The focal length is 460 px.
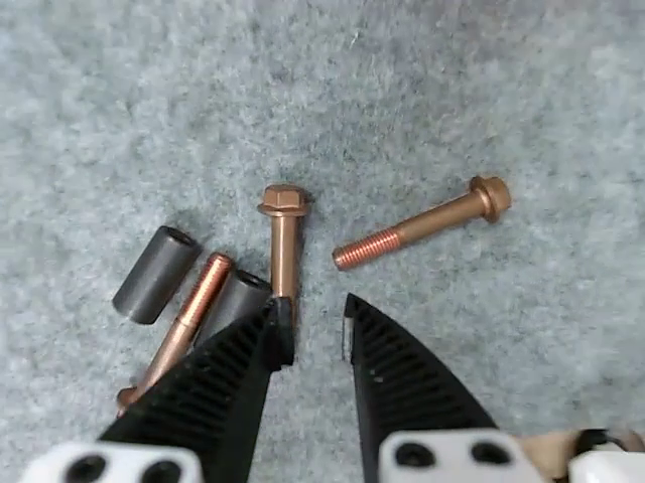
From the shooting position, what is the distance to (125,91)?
16.7 cm

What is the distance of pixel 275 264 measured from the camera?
6.87 inches

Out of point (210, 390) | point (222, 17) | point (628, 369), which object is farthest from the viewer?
point (628, 369)

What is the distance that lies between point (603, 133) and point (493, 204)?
64 millimetres

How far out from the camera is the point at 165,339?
17.7 cm

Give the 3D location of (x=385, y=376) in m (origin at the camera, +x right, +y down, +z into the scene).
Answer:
(0.016, 0.030, 0.097)

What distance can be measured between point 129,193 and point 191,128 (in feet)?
0.113

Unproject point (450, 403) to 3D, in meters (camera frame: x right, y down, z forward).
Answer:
(0.027, 0.032, 0.088)

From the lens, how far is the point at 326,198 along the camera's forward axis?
0.180 meters

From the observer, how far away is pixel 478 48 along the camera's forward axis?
0.178 metres

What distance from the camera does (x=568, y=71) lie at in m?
0.187

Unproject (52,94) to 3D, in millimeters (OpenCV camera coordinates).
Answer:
(-92, -51, 164)

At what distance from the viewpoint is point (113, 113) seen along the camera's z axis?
16.8 centimetres

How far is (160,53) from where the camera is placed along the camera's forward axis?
0.166 metres

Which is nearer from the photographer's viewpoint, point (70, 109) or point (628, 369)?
point (70, 109)

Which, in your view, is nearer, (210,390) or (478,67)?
(210,390)

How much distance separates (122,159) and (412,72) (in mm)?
114

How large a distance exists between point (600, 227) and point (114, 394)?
0.214 metres

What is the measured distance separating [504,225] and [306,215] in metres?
0.083

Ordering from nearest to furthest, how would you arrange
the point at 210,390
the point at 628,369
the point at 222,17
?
the point at 210,390
the point at 222,17
the point at 628,369

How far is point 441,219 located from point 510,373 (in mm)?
80

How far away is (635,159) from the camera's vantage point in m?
0.198
